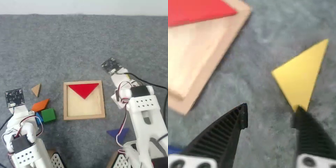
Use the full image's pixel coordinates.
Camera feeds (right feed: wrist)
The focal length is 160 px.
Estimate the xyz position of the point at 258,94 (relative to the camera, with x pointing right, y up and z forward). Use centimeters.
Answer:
(0.8, -1.2, 17.6)

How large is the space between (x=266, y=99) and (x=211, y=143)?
0.10 metres

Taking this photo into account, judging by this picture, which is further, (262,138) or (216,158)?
(262,138)

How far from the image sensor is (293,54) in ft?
0.57

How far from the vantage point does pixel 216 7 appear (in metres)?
0.15

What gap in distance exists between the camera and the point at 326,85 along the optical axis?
18.3 cm

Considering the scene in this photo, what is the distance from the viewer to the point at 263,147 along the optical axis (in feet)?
0.61

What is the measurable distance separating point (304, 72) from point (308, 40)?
3.7 centimetres

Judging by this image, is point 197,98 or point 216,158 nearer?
point 216,158

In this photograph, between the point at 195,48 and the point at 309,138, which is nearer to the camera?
the point at 309,138

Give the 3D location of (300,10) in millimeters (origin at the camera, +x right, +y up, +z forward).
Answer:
(52, 79, 168)

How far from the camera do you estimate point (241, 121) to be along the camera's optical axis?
119 millimetres

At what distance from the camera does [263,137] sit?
18.5cm

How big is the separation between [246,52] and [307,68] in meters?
0.07

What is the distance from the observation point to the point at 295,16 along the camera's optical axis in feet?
0.55

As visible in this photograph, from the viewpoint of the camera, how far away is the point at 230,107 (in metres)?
0.18

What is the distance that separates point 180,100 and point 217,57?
0.193 feet
